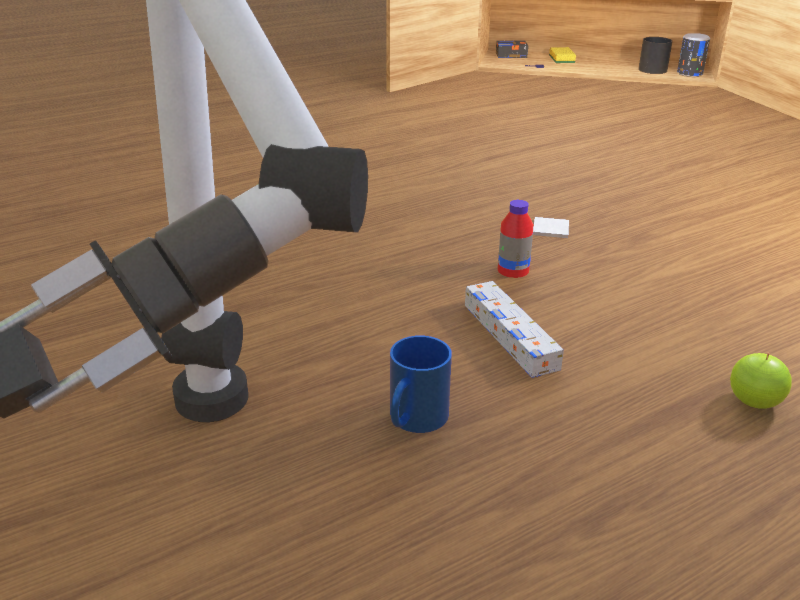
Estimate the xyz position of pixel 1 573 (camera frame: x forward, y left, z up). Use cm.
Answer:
(82.6, 40.6, -27.9)

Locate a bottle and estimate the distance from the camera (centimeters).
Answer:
(515, 241), 132.5 centimeters

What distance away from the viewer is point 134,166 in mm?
1776

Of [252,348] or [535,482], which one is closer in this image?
[535,482]

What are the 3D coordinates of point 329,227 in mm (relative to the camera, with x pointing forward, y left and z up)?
(691, 60, 62)

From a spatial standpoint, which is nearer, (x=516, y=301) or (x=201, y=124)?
(x=201, y=124)

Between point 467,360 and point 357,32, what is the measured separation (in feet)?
6.630

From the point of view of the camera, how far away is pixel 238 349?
3.397ft

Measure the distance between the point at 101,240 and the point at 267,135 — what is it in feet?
2.891

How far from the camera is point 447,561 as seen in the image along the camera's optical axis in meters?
0.843

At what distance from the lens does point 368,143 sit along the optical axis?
75.12 inches

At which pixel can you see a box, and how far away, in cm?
(514,329), 115.7 cm

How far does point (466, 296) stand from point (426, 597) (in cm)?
55.8

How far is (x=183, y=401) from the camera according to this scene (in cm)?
101.9

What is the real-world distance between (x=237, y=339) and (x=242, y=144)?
0.976m

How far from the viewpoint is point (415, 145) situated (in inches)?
74.75

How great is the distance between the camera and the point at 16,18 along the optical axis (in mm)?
3032

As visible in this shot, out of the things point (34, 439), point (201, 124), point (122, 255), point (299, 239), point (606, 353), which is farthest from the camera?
point (299, 239)

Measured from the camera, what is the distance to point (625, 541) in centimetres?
86.8
